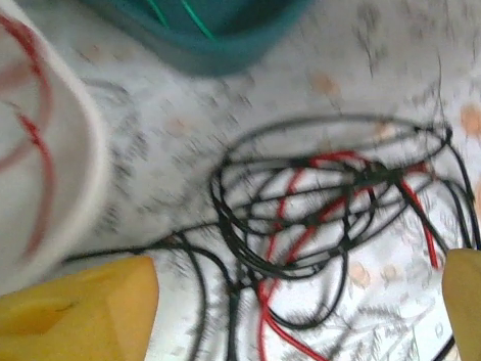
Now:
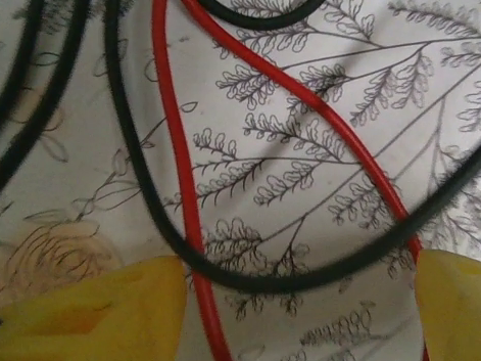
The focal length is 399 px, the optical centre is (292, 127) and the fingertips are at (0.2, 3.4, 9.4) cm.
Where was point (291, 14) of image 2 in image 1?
[314, 321]
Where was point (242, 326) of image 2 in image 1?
out of view
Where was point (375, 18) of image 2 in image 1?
[352, 316]
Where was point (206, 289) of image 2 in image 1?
out of view
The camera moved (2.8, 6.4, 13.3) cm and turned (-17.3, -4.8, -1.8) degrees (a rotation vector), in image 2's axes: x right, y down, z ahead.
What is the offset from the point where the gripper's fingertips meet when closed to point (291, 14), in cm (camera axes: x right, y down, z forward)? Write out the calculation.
Same point in image 1: (314, 321)
Lens distortion: small
Without the rotation = (314, 321) rotated by (17.3, 4.8, 1.8) degrees = (341, 189)
Disparity in y = 189 - 14 = 175 px
Pixels from centre = 189 - 127 = 62 px
Depth = (focal length * move down - pixels from centre * move ahead) / disparity = (399 * 6.4 - 62 * 13.3) / 175 = (2553.6 - 824.6) / 175 = 1729 / 175 = 9.9 cm
Right of the camera = (x - centre x) * depth / focal length = (291 - 292) * 9.9 / 399 = 0.0 cm
Down from the camera = (y - centre y) * depth / focal length = (14 - 127) * 9.9 / 399 = -2.8 cm
Offset = (right, down, depth) - fingertips = (0.0, -2.8, 9.9) - (0.2, 3.4, 9.4) = (-0.2, -6.2, 0.5) cm
Is that point where the fingertips would close? no
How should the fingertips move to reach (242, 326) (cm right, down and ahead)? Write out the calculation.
Same point in image 1: out of view, so can't triangulate
Depth by eye: about 10.0 cm
Right of the camera = (x - centre x) * depth / focal length = (242 - 292) * 10.0 / 399 = -1.3 cm
Down from the camera = (y - centre y) * depth / focal length = (326 - 127) * 10.0 / 399 = 5.0 cm
Offset = (right, down, depth) - fingertips = (-1.3, 5.0, 10.0) - (0.2, 3.4, 9.4) = (-1.5, 1.6, 0.6) cm
Is that point where the fingertips would close? maybe
